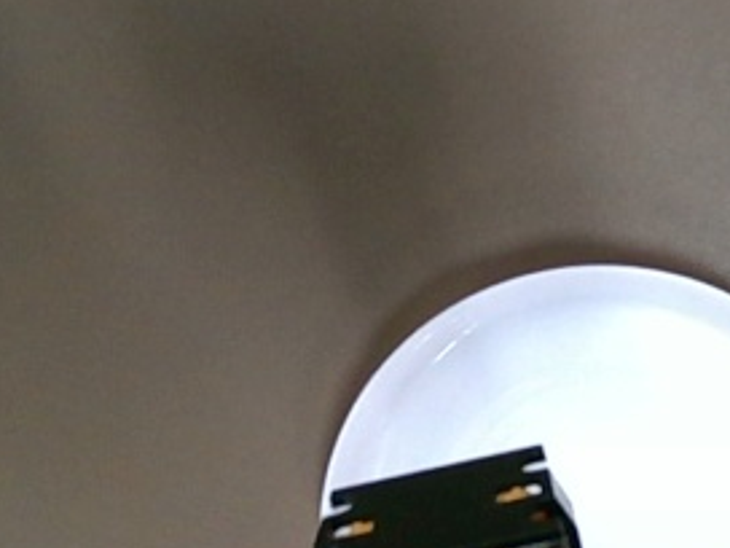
I'd like the distance from the camera to point (1, 235).
[1] 37 centimeters
[2] 18 centimeters
[1]
camera to point (581, 388) distance pls
[1] 74 centimeters
[2] 50 centimeters
[3] 23 centimeters
[4] 34 centimeters
[4]
What's the depth to point (272, 500)?
[1] 37 centimeters
[2] 55 centimeters
[1]
distance from camera to point (151, 533)?
[1] 104 centimeters
[2] 63 centimeters
[3] 38 centimeters
[4] 172 centimeters
[3]
What's the range from the camera to point (55, 476)?
[1] 71 centimeters
[2] 11 centimeters
[3] 38 centimeters
[4] 21 centimeters
[3]
